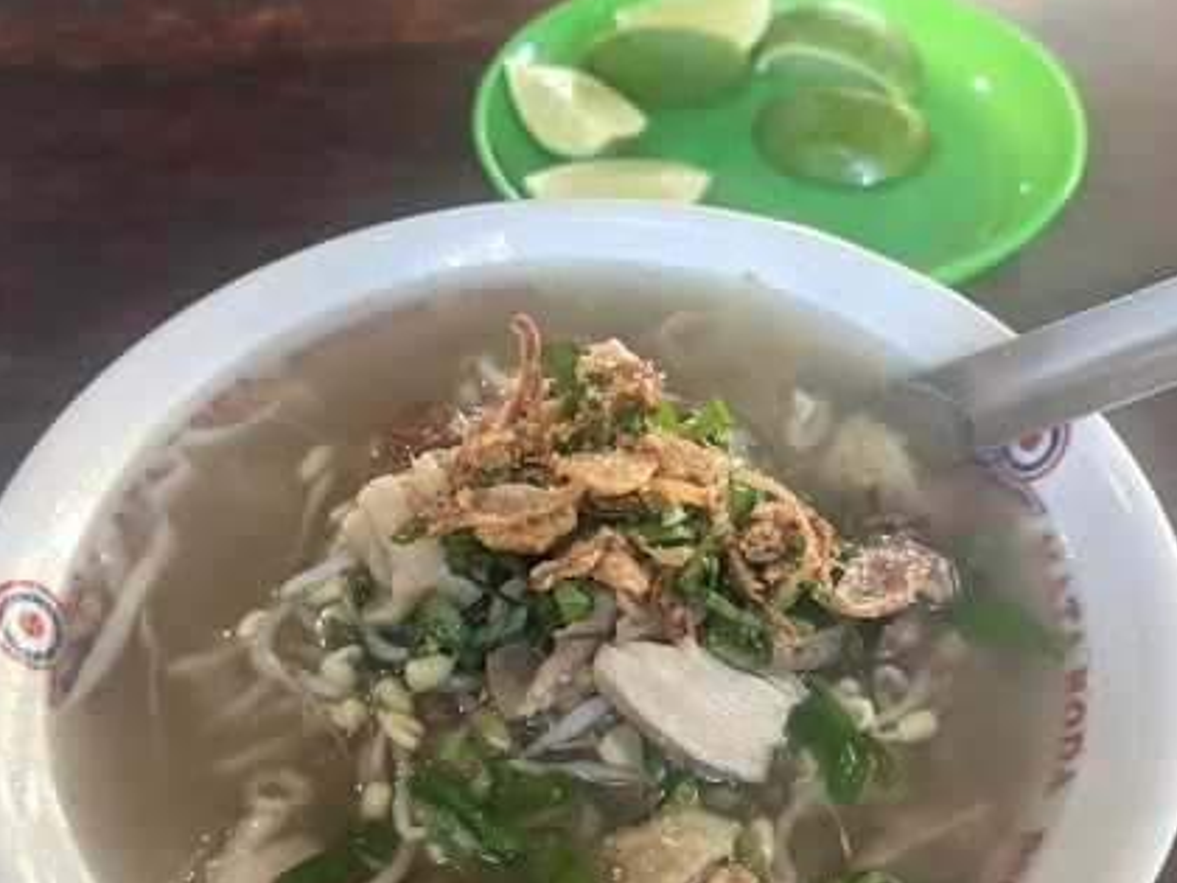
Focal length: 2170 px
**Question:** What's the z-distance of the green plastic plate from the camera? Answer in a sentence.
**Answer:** The camera sees the green plastic plate at a depth of 44.4 cm.

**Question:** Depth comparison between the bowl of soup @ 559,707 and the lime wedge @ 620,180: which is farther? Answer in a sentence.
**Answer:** In terms of distance to the camera, between the bowl of soup @ 559,707 and the lime wedge @ 620,180 the larger belongs to the lime wedge.

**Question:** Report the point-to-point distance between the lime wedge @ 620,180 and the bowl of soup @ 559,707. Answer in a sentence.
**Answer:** Between the lime wedge @ 620,180 and the bowl of soup @ 559,707, the distance is 14.2 cm.

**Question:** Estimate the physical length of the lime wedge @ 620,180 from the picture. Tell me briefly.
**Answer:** Lengthwise, the lime wedge @ 620,180 comes in at around 3.7 cm.

